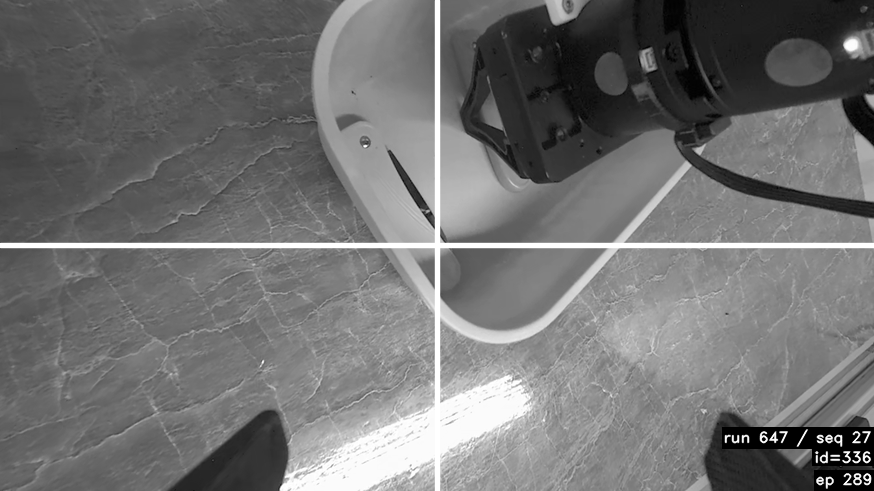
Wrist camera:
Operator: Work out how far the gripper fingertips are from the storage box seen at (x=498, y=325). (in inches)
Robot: 4.3
